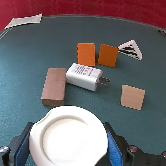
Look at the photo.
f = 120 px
Can you estimate how wide the white charger plug at [84, 79] actually is? Measure in m. Round it. Digits only. 0.03
Where along the depth axis is the paper slip at [25, 21], counting from the camera? Measure in m. Round it. Digits only. 0.40
The pale wooden cube at [132, 97] and the white round knob-like disc at [68, 143]: which one is nearer to the camera? white round knob-like disc
